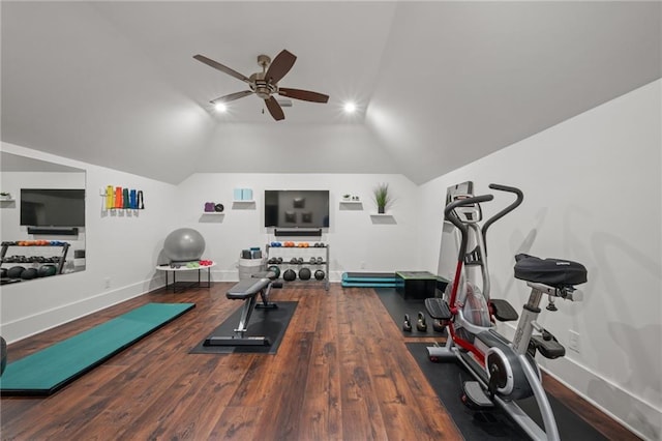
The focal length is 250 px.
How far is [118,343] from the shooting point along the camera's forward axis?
2533 mm

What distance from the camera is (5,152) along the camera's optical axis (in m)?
2.58

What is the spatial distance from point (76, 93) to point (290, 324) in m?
3.40

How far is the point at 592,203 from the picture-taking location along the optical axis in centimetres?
176

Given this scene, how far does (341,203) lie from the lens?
5.41 metres

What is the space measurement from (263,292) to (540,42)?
370 cm

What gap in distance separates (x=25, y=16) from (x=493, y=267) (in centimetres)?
474

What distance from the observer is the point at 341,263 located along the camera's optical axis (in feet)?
17.7

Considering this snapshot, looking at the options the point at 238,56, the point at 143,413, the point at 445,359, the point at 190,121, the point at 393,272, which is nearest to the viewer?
the point at 143,413

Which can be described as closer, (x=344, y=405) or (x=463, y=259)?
(x=344, y=405)

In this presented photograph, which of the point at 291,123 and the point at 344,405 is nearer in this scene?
the point at 344,405

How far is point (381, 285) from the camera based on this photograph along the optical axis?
4.91 metres

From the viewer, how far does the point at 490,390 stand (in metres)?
1.56

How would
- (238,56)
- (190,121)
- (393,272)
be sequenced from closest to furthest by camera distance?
(238,56) < (190,121) < (393,272)

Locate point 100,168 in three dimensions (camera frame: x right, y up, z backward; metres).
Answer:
(-3.36, 0.76, -3.62)

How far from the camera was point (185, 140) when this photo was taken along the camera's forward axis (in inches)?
170

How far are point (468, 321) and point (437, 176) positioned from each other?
9.93ft

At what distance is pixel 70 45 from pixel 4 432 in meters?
2.93

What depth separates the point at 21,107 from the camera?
2367mm

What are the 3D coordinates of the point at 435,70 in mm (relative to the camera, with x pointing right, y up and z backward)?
(1032, 1469, -2436)

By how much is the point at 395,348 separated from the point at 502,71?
2.67 meters

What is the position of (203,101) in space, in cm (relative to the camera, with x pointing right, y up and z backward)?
(-194, 180, -376)

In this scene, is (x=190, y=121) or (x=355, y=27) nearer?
(x=355, y=27)
